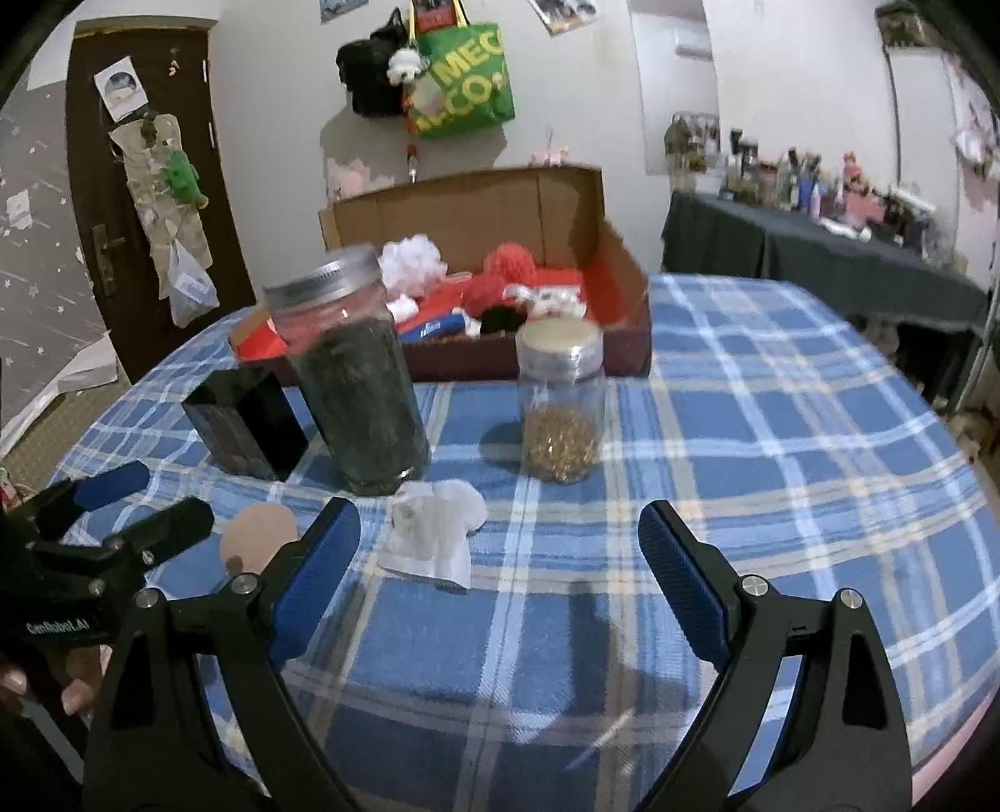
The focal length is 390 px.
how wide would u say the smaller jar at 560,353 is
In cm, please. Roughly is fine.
about 4 centimeters

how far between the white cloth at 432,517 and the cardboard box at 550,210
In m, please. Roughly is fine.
about 0.40 meters

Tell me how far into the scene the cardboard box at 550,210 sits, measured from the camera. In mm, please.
about 435 millimeters

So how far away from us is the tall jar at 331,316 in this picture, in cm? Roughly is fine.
about 15 centimeters

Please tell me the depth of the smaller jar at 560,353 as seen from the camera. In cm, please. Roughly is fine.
about 16 centimeters

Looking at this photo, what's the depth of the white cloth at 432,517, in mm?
about 169 millimeters

